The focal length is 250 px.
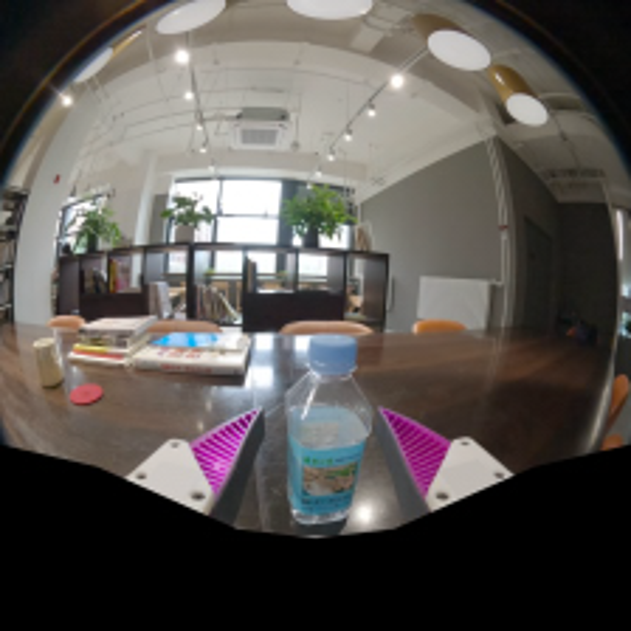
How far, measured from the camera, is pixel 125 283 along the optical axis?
148.5 centimetres

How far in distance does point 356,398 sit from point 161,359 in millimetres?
493

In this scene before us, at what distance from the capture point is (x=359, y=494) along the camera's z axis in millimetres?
199

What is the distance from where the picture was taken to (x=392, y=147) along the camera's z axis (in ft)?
13.87

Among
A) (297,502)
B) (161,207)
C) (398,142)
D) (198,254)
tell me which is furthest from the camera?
(161,207)

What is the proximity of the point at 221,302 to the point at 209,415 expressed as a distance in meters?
1.48

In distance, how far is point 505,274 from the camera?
2.16 metres

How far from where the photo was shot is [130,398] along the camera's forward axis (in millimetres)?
322

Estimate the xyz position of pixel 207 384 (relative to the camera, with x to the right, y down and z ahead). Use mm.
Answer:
(-214, 137, 437)

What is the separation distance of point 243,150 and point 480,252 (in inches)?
217.86

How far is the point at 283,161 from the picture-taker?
17.031ft

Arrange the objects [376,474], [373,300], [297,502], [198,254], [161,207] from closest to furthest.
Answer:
[297,502] < [376,474] < [198,254] < [373,300] < [161,207]

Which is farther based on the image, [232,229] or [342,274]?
[232,229]

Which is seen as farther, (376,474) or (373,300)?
(373,300)

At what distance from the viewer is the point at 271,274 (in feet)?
19.09

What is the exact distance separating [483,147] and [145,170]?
6.78 metres

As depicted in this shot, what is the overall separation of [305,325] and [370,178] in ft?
19.13

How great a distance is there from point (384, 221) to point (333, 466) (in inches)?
218.75

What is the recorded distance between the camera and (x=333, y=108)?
3190 millimetres

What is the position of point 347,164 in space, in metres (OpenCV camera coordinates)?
(0.816, -3.874, 5.488)

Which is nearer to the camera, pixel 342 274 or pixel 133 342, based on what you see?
pixel 133 342

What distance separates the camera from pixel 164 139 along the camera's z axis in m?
3.53

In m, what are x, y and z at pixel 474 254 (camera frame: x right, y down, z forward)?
(2.101, -0.794, 2.708)
